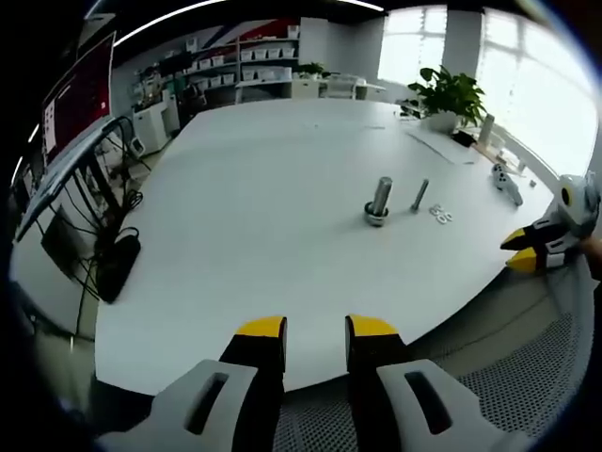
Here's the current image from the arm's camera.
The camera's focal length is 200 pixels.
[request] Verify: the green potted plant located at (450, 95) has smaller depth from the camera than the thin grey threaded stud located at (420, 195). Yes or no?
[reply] no
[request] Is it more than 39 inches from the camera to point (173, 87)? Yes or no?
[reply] yes
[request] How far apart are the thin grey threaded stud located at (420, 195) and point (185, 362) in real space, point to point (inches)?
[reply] 14.6 inches
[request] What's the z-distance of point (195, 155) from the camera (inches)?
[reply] 16.6 inches
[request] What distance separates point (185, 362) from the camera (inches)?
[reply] 5.3 inches
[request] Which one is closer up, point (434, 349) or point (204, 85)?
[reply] point (434, 349)
